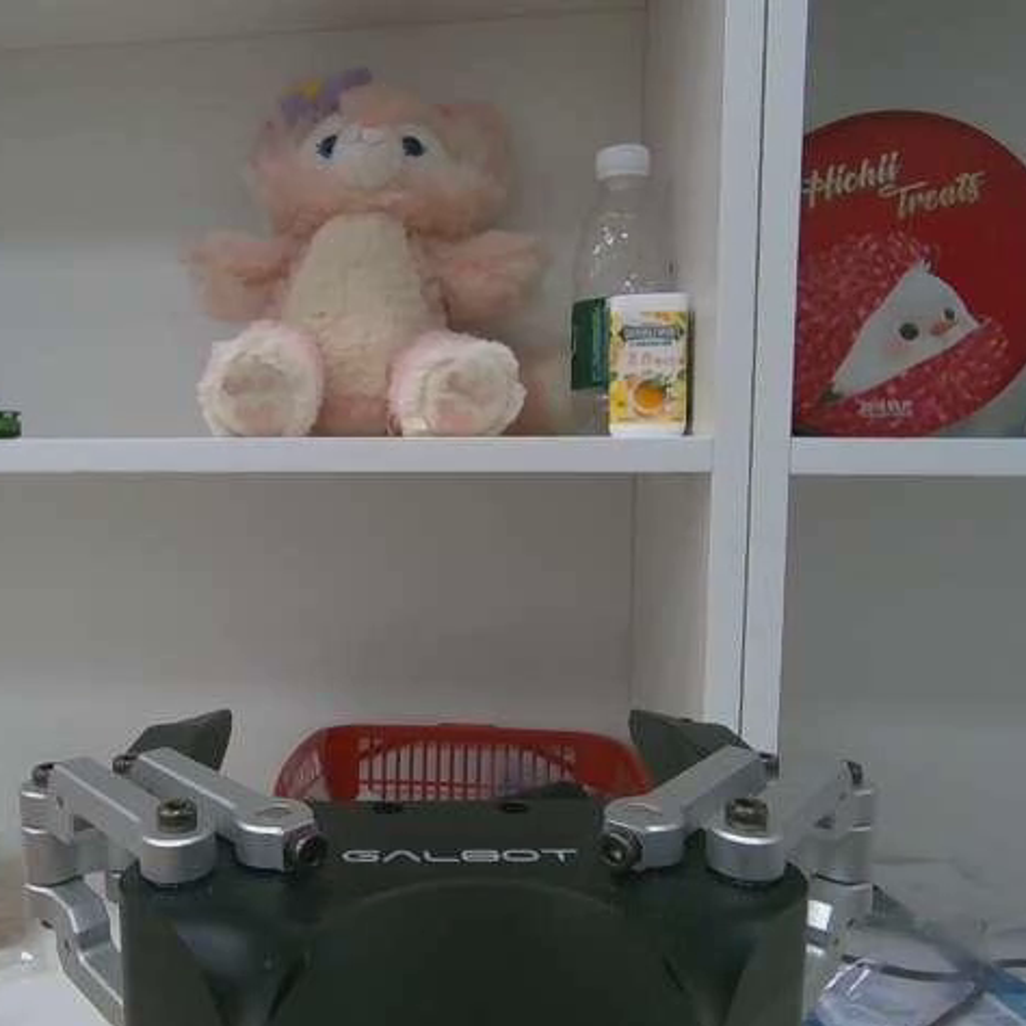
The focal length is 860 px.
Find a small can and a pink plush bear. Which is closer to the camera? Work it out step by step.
Small can: at (648, 388), depth ≈ 47.3 cm
Pink plush bear: at (377, 182), depth ≈ 56.0 cm
Comparison: 47.3 < 56.0
Answer: small can
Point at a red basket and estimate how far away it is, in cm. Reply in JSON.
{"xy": [349, 763], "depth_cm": 69.0}
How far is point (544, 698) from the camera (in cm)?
69.4
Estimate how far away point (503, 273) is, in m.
0.56
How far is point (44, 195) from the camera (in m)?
0.70
